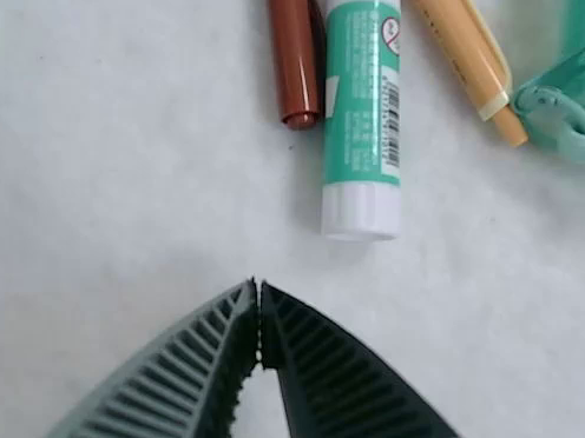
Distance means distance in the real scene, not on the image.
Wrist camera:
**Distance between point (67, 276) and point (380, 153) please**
93 millimetres

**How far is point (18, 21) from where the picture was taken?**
162 millimetres

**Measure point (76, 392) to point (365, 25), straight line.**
126 millimetres

